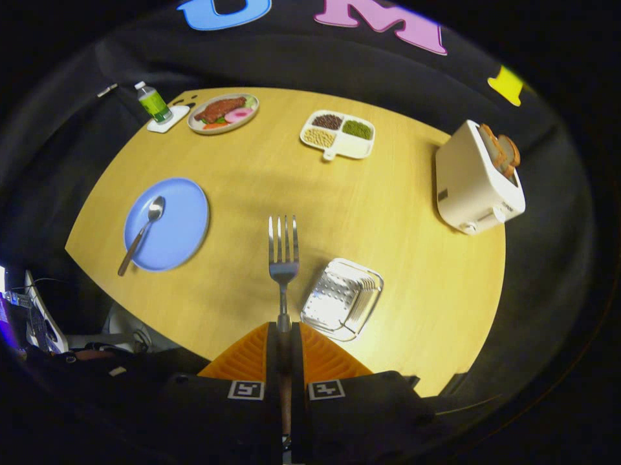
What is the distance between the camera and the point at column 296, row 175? 15.2 inches.
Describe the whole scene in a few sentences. A gripper with orange fingers holds a fork over a light wooden table. On the table are a blue plate with a spoon, a plate of food, a small green bottle, a white divided dish, a silver tray and a white toaster with bread in it. Dark fabric surrounds the table, with colourful letter shapes at the top.
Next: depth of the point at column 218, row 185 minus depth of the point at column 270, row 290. 2.9 inches.
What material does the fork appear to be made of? The fork appears to be made of metal.
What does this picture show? It shows a gripper holding a fork above a table set with dishes, food and a toaster.
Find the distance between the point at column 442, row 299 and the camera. 11.8 inches.
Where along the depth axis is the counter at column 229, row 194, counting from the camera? 14.8 inches.
